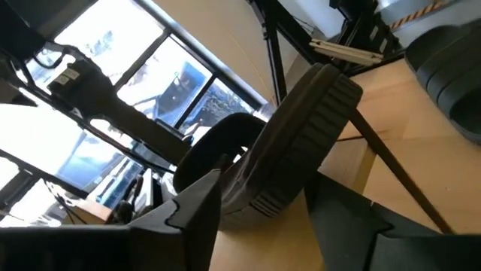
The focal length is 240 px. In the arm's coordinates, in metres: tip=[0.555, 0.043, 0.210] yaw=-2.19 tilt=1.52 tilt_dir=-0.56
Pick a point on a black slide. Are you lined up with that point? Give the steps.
Black slide: at (443, 53)
Spot straight below the gripper: below the image
Offset right in the image ≈ 0.172 m
Offset up in the image ≈ 0.208 m
Image right, in the arm's axes = (cos(yaw), sin(yaw)) = (cos(-2.19), sin(-2.19)) = (-0.580, -0.814)
Image up, in the arm's axes = (-sin(yaw), cos(yaw)) = (0.814, -0.580)
Move = offset right * image right + offset up * image up = 0.172 * (-0.580, -0.814) + 0.208 * (0.814, -0.580) = (0.070, -0.261) m
New position = tip + move = (0.555, 0.043) + (0.070, -0.261) = (0.625, -0.218) m
Distance to move = sqrt(0.070^2 + (-0.261)^2) = 0.270 m
Lined up (within 0.02 m)? 0.270 >= 0.02, so no
